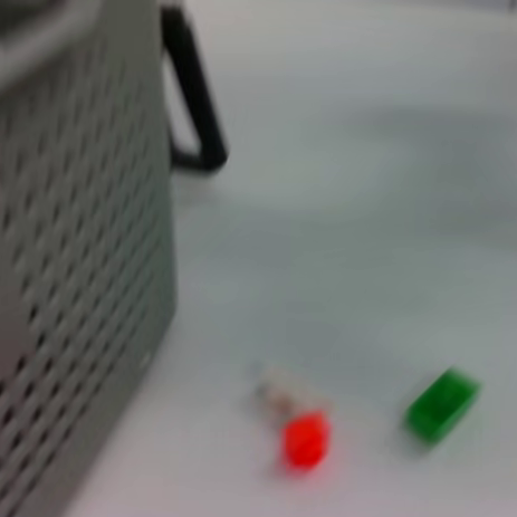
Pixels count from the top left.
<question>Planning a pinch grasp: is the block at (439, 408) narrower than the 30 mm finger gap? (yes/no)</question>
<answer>Yes.</answer>
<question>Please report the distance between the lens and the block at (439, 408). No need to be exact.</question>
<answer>Roughly 281 mm.</answer>
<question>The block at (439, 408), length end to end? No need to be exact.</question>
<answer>Roughly 34 mm.</answer>
